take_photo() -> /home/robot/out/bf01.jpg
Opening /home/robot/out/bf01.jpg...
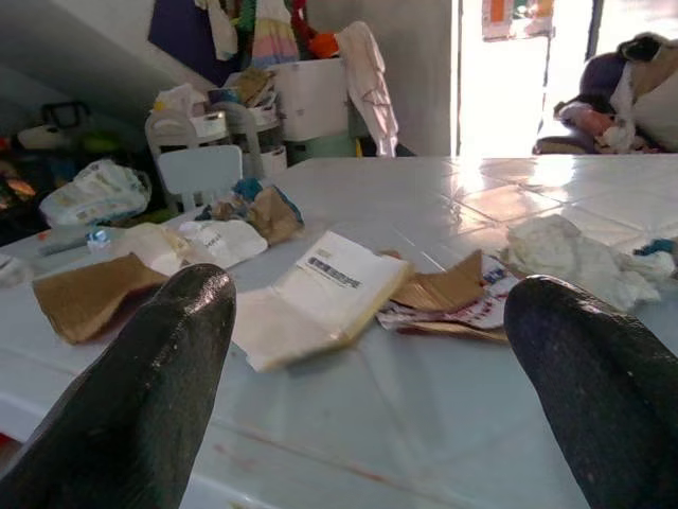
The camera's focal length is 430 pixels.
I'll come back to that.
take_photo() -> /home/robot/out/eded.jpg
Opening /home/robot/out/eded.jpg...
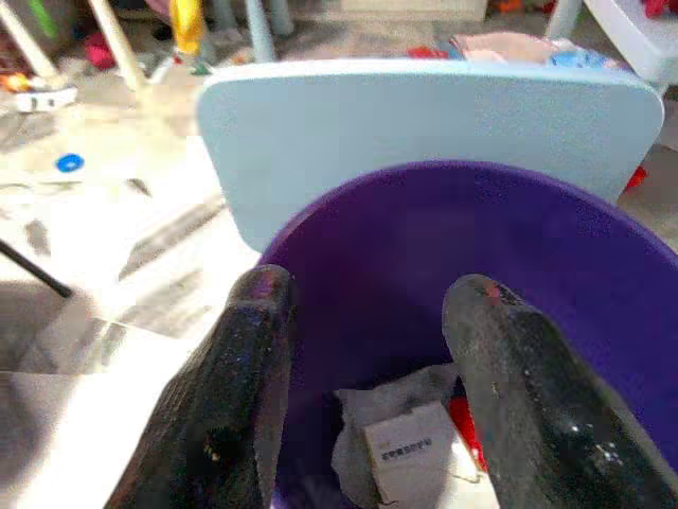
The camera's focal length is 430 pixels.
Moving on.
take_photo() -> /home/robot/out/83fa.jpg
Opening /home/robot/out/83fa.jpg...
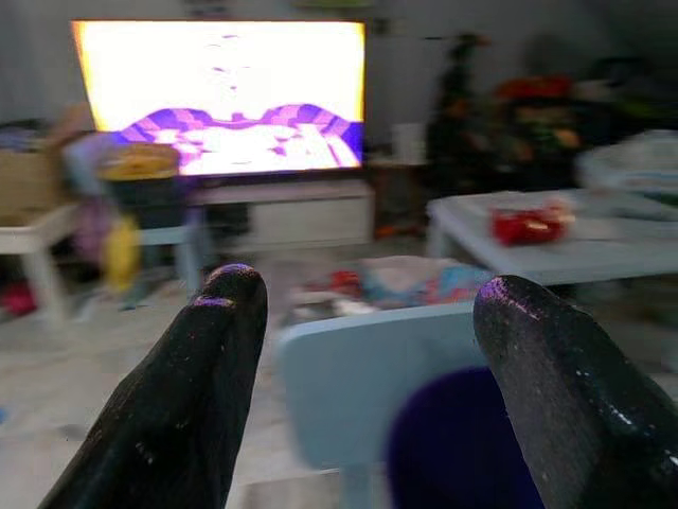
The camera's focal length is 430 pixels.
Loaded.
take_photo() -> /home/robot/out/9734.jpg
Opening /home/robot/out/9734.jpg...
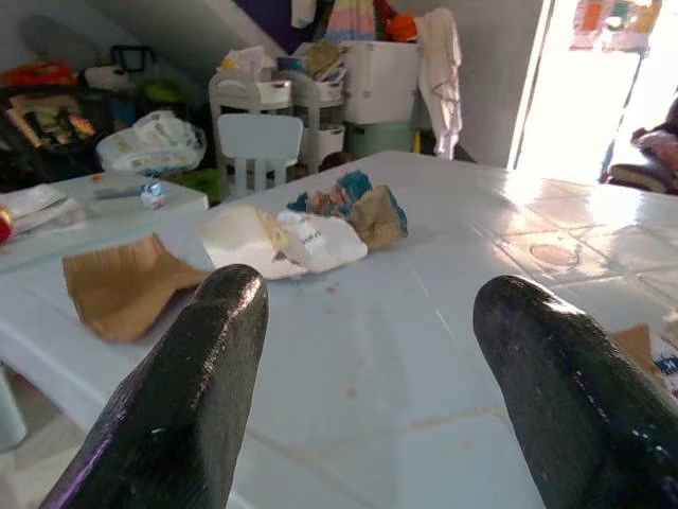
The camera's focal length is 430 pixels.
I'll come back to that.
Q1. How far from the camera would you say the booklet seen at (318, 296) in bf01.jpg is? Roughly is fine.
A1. 35 cm or so.

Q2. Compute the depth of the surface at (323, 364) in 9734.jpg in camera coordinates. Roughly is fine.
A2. Roughly 30 cm from the viewpoint.

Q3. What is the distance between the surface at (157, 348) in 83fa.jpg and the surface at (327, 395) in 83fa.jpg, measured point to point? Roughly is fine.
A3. Around 47 cm.

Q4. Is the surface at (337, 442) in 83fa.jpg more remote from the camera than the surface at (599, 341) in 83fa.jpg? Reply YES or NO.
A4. YES

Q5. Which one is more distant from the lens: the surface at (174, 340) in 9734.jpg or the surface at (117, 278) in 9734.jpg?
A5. The surface at (117, 278) in 9734.jpg sits farther back.

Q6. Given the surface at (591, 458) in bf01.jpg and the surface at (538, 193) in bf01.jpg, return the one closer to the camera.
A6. I'd say the surface at (591, 458) in bf01.jpg.

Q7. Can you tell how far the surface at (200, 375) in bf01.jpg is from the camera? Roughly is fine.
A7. 8 cm.

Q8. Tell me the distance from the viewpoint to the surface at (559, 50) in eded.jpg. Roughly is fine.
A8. It's roughly 97 cm from the lens.

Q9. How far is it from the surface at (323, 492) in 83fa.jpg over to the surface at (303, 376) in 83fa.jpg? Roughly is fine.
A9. It's about 61 cm.

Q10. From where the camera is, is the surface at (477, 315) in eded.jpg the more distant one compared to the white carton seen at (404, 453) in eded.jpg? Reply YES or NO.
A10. NO

